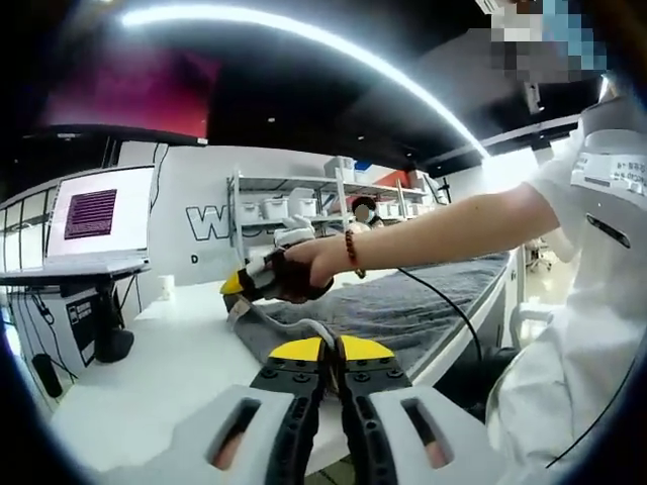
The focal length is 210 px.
- How far does pixel (262, 287) lie from the point of view of this shot?
a. 1326 millimeters
b. 664 millimeters
c. 332 millimeters
d. 166 millimeters
- c.
- How far back from the lens is pixel (312, 247)?
a. 171 millimeters
b. 330 millimeters
- b.
- Can you estimate how far pixel (309, 350) is from pixel (312, 377)?
a. 66 millimeters
b. 33 millimeters
c. 46 millimeters
d. 23 millimeters
- d.
- Pixel (309, 350) — depth?
a. 58 millimeters
b. 91 millimeters
- b.
- What's the depth of pixel (290, 367) in this frame?
a. 145 millimeters
b. 285 millimeters
c. 37 millimeters
d. 74 millimeters
- d.
- what is distance of pixel (394, 386) to the camera
a. 60 millimeters
b. 99 millimeters
c. 36 millimeters
d. 21 millimeters
- a.
- Measure how far pixel (290, 367) and pixel (352, 367) are from each other.
a. 24 millimeters
b. 120 millimeters
c. 42 millimeters
d. 71 millimeters
- a.
- Pixel (312, 247) is how far from pixel (262, 287)?
a. 56 millimeters
b. 106 millimeters
- b.
